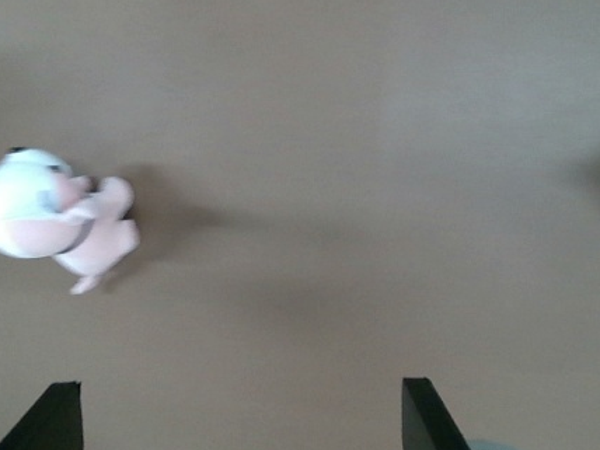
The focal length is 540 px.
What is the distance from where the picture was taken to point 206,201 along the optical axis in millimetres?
646

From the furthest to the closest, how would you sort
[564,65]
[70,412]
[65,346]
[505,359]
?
[65,346], [505,359], [564,65], [70,412]

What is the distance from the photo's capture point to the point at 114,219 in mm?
637

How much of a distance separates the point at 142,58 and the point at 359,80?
265mm

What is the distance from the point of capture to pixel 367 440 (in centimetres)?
64.4

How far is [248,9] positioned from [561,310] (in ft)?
1.542

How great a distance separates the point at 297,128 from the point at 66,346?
0.425m

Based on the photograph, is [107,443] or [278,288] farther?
[107,443]

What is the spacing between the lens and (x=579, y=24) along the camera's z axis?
534mm

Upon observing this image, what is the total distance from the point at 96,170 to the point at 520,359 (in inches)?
21.31

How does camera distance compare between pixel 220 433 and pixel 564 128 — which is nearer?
pixel 564 128

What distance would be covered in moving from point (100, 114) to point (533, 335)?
0.562m

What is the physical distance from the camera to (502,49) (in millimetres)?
552

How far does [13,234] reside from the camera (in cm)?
51.8

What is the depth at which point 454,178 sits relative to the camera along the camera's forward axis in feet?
1.907

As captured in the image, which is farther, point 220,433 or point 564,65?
point 220,433

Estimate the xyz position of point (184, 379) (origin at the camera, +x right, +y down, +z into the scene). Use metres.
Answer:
(-0.145, 0.192, 0.685)

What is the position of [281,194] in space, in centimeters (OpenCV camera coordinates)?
(-2.2, -3.6, 62.5)

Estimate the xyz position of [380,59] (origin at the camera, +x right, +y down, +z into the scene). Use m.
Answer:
(0.087, -0.179, 0.580)

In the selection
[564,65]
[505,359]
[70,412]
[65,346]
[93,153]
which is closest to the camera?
[70,412]

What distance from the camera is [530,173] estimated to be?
1.851 ft

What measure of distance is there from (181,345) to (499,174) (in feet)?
1.390

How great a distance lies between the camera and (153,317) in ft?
2.242
